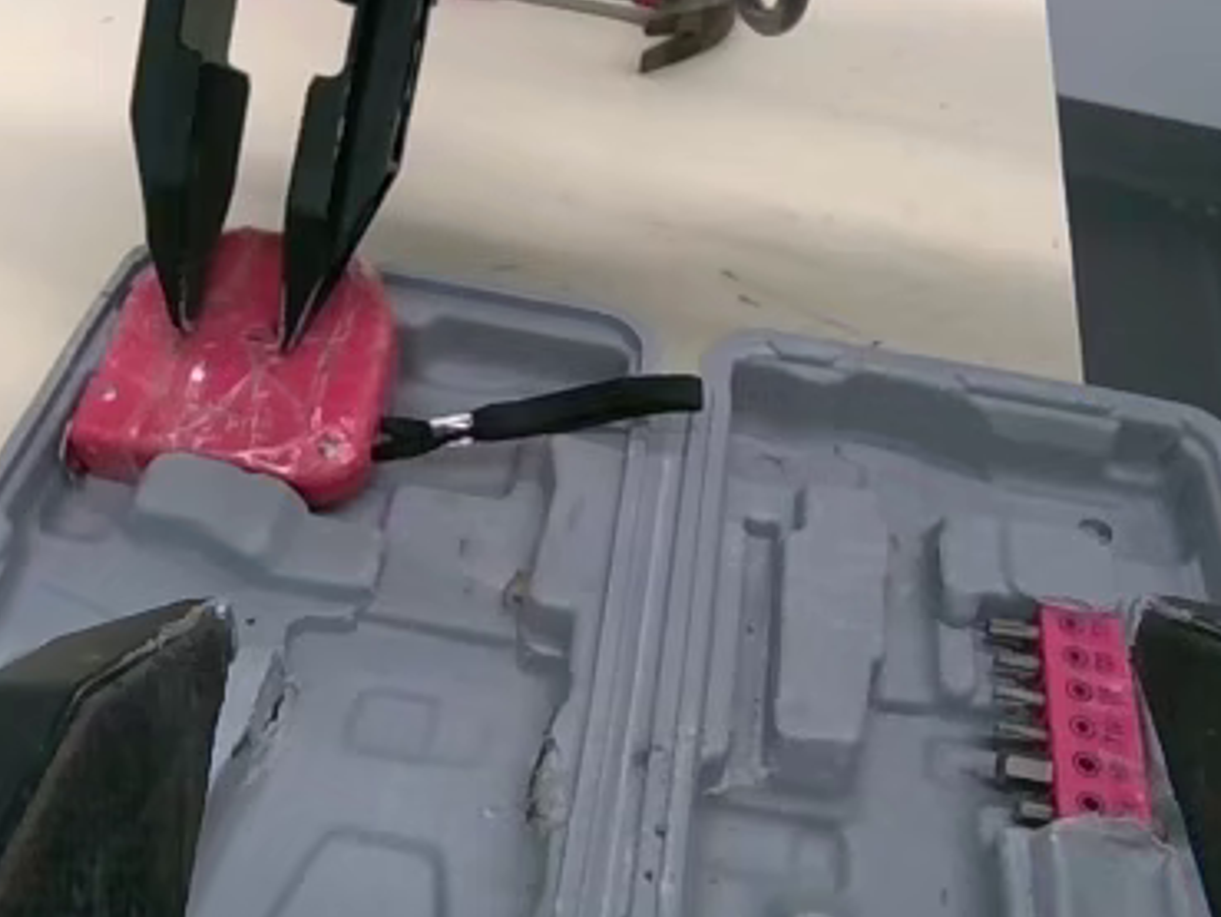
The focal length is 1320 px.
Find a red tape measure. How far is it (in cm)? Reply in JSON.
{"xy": [210, 415], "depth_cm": 25.5}
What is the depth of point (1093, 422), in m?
0.28
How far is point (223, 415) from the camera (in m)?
0.26
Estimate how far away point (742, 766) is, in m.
0.23
